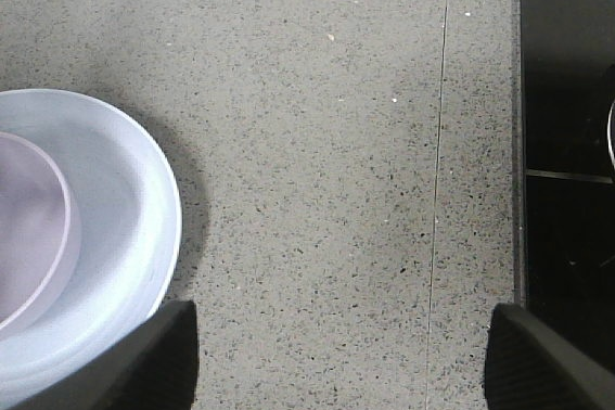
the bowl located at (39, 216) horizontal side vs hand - left
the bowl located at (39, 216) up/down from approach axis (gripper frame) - down by 6.0 cm
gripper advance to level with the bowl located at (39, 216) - 22.9 cm
